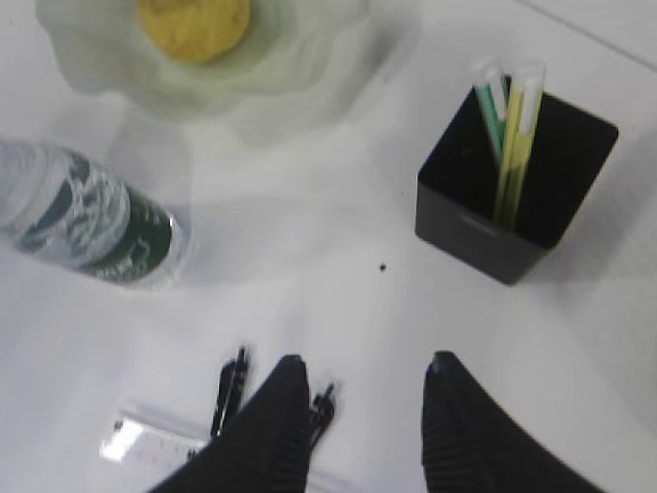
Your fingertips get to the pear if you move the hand 0.105 m left, 0.056 m up and 0.304 m forward.
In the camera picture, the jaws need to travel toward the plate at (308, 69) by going up.
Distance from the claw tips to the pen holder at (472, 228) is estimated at 0.180 m.
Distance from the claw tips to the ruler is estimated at 0.287 m.
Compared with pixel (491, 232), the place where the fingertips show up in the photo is lower.
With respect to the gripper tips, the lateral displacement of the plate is 0.033 m left.
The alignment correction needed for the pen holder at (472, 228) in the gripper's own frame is 0.060 m right and 0.035 m down.
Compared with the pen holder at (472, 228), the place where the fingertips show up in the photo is lower.
